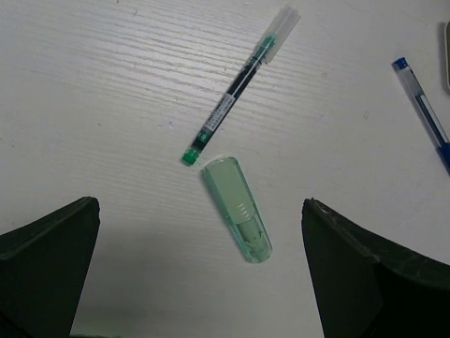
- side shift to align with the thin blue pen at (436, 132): Right by 0.196 m
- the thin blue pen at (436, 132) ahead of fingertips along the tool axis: 0.137 m
